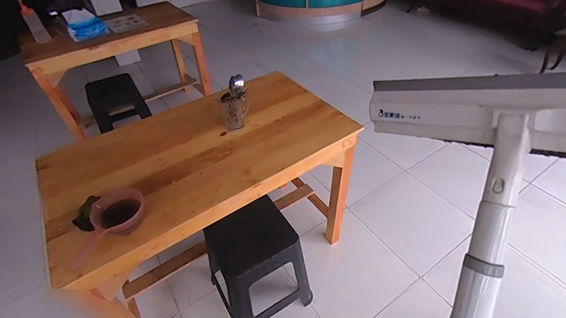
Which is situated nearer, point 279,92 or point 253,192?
point 253,192

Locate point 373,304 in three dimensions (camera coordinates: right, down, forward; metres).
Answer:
(0.394, 0.634, 1.305)

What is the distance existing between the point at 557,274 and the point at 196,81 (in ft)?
8.42

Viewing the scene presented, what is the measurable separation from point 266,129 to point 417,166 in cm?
130.2

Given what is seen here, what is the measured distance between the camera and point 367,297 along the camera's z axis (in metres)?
1.33

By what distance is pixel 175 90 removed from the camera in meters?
2.38

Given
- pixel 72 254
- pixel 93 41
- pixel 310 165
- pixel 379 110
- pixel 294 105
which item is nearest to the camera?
pixel 379 110

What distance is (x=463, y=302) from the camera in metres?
0.26

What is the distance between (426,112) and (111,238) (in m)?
0.76

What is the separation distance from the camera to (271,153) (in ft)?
3.17

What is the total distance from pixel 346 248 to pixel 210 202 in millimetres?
895

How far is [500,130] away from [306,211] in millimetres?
1356

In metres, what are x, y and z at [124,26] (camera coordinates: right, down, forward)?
(-1.036, -0.870, 1.946)

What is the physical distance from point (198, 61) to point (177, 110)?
112.6cm

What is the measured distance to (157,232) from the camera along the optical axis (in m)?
0.77

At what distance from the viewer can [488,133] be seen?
0.892 feet

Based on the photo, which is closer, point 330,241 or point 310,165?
point 310,165

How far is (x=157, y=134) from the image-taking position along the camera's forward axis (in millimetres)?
1052

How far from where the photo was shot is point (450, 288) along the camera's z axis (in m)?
1.41

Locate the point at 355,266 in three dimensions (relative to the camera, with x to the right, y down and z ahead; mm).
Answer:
(348, 515, 1434)

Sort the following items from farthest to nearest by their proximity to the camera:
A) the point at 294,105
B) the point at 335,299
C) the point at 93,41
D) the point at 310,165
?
the point at 93,41 → the point at 335,299 → the point at 294,105 → the point at 310,165

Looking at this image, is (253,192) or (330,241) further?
(330,241)

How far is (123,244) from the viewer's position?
0.74 metres
